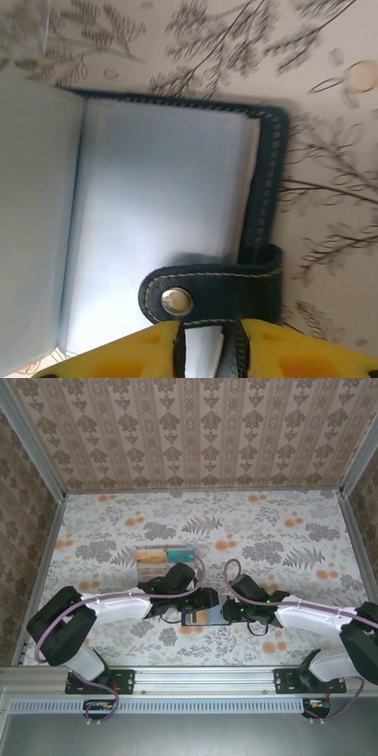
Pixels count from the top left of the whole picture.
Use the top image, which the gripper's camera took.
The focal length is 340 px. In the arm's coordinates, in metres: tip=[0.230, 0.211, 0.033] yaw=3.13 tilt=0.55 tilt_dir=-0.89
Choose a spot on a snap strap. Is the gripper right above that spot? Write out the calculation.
Snap strap: pixel (212, 292)
Going straight down, the gripper lands at: (221, 323)
Offset right in the image ≈ -0.002 m
Offset up in the image ≈ 0.010 m
Image right, in the arm's axes = (cos(yaw), sin(yaw)) = (cos(3.13), sin(3.13)) = (-1.000, 0.012)
Image up, in the arm's axes = (-sin(yaw), cos(yaw)) = (-0.012, -1.000)
Move = offset right * image right + offset up * image up = -0.002 * (-1.000, 0.012) + 0.010 * (-0.012, -1.000) = (0.002, -0.010) m
Target = tip + move = (0.230, 0.211) + (0.002, -0.010) = (0.232, 0.201) m
Length of the move = sqrt(0.002^2 + (-0.010)^2) = 0.010 m
Lined up (within 0.02 m)? 0.010 < 0.02, so yes
